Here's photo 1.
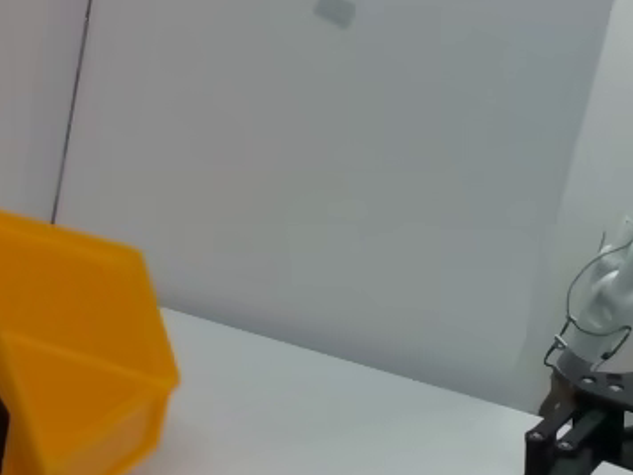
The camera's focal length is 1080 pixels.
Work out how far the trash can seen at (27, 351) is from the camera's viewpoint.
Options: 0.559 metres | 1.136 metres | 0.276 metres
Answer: 0.559 metres
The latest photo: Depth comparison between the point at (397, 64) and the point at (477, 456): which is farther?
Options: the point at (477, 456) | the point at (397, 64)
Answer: the point at (397, 64)
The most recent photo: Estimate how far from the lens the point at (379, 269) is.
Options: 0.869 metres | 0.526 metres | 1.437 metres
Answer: 0.869 metres
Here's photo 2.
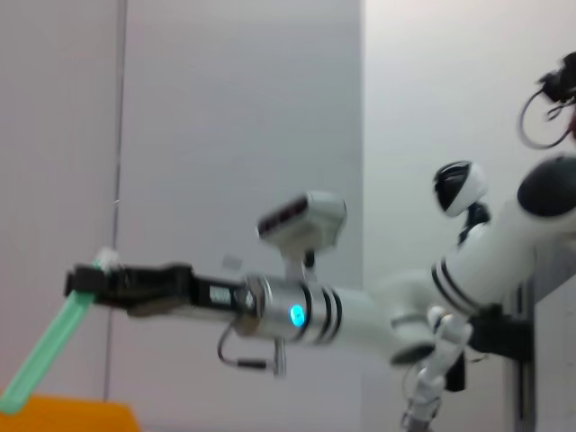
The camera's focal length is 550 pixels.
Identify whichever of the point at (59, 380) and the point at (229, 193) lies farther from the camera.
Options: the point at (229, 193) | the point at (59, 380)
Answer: the point at (229, 193)
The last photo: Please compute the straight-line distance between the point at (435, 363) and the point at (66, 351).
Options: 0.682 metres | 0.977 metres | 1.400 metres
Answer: 1.400 metres
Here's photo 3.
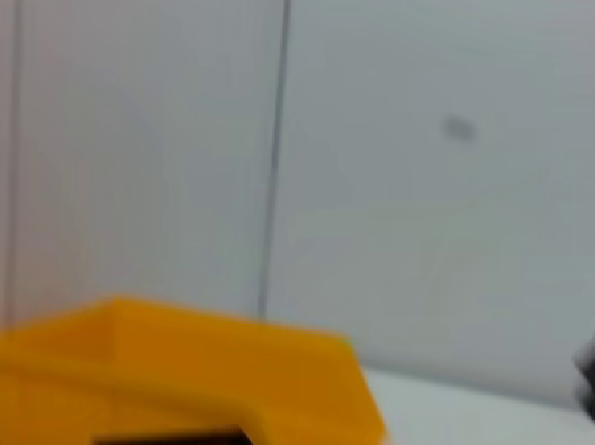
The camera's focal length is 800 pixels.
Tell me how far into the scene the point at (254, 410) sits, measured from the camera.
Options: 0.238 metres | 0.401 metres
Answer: 0.401 metres
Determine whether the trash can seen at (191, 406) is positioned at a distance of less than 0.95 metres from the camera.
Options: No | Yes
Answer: Yes
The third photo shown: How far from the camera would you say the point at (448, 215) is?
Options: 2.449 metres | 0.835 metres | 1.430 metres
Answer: 0.835 metres
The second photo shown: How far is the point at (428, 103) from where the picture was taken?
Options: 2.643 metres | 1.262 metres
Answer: 2.643 metres
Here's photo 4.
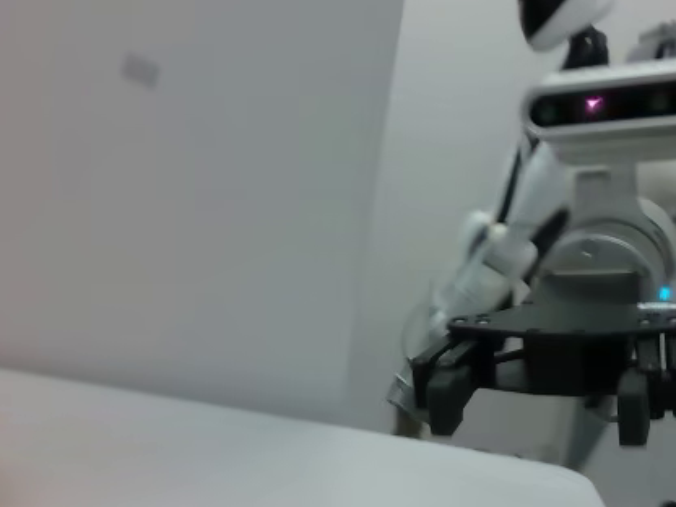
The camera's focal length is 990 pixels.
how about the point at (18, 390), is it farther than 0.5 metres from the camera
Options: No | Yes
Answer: Yes
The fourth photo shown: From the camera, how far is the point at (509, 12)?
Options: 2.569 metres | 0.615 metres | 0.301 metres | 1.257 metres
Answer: 2.569 metres
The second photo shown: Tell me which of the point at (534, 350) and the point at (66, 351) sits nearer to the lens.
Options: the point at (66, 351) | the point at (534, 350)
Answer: the point at (66, 351)
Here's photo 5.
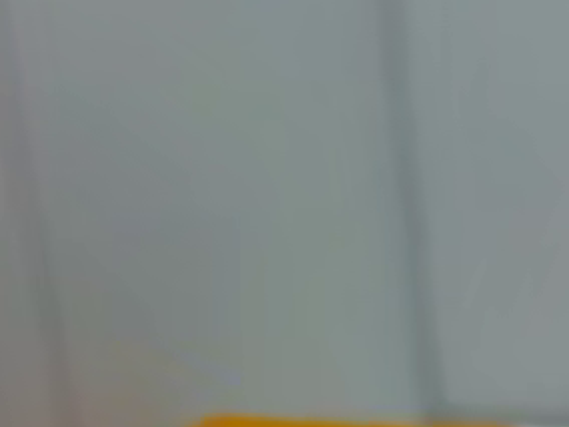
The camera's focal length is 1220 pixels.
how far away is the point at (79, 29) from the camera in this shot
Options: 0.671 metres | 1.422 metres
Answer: 0.671 metres
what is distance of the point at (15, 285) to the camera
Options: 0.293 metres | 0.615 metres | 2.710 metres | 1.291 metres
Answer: 0.615 metres
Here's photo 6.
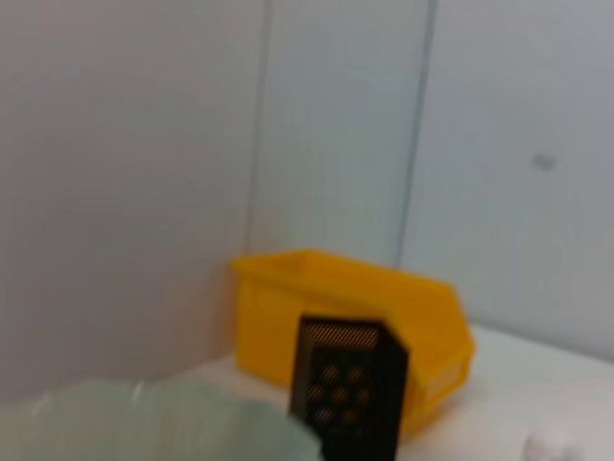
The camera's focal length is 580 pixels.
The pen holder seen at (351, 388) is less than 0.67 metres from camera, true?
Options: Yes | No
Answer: Yes
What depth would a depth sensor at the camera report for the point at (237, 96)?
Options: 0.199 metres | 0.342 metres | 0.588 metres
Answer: 0.588 metres
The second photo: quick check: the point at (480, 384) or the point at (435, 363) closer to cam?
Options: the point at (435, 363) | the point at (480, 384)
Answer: the point at (435, 363)
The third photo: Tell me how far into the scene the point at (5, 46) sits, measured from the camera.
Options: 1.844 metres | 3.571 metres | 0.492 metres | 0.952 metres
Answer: 0.492 metres
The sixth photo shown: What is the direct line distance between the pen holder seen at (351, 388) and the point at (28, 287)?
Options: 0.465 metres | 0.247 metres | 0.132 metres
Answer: 0.247 metres
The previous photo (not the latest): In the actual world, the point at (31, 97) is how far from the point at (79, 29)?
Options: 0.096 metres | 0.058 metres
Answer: 0.058 metres
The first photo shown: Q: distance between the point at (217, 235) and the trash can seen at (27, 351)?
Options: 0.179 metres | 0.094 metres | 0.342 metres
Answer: 0.342 metres
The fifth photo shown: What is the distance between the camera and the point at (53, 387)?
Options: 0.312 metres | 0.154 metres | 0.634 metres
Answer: 0.634 metres
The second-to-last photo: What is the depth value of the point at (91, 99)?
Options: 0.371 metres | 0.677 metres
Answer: 0.677 metres
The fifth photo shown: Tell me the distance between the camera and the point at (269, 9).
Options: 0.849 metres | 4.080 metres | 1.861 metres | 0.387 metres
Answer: 0.849 metres
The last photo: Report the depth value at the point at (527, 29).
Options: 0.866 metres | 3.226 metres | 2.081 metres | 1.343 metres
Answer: 0.866 metres
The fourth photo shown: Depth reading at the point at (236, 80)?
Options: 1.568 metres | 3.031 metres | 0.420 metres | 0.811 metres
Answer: 0.811 metres
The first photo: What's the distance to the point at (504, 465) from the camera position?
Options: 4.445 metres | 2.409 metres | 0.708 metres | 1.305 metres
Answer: 0.708 metres
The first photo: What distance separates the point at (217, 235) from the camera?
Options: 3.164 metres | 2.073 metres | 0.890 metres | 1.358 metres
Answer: 0.890 metres
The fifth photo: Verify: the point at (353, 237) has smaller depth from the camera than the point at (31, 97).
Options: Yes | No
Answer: No
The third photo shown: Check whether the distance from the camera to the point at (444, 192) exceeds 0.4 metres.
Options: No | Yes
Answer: Yes
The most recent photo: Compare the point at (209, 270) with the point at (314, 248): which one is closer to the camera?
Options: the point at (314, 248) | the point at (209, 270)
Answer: the point at (209, 270)
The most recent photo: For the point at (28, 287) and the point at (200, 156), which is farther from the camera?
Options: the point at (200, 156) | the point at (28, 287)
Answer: the point at (200, 156)
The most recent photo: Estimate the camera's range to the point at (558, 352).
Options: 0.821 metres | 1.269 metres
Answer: 0.821 metres
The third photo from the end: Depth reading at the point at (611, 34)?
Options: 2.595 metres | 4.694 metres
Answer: 2.595 metres
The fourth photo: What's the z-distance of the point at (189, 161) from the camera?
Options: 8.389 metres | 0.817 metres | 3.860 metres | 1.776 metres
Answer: 0.817 metres
